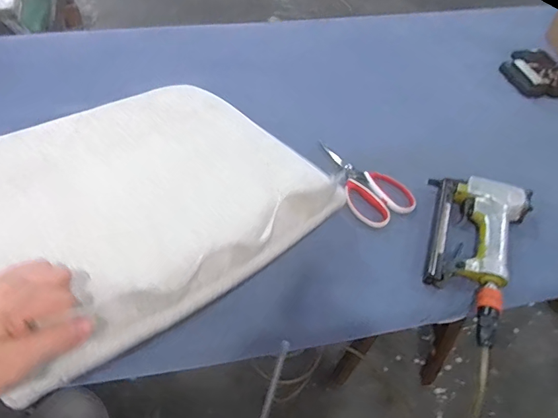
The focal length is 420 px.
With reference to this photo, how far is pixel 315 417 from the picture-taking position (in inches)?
42.56

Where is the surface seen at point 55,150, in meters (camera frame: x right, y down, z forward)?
(-0.298, -0.078, 0.546)

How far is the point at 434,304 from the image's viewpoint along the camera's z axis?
1.804 ft

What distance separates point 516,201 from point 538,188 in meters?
0.149

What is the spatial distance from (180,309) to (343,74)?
0.655 metres

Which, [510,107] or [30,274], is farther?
[510,107]

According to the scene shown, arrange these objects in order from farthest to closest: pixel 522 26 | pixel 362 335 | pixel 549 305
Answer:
pixel 549 305
pixel 522 26
pixel 362 335

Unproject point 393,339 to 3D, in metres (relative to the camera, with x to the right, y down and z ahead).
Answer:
(0.340, 0.389, 1.241)

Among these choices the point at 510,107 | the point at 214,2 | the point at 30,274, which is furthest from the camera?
the point at 214,2

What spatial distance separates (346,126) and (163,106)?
0.406m

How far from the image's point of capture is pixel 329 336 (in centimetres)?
51.0

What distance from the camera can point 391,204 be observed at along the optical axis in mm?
630

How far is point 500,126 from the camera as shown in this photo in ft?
2.662

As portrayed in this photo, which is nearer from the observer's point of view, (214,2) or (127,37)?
(127,37)

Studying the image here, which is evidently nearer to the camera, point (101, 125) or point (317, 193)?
point (317, 193)

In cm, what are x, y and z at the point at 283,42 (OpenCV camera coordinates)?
(0.9, -35.9, 89.7)

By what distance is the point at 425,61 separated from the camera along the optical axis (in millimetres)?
896

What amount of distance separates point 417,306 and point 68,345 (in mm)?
405

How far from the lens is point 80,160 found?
542 millimetres

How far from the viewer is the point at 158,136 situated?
0.601m

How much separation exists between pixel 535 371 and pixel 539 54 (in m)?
0.808

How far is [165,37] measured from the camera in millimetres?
870

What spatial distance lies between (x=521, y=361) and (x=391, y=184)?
2.787 feet
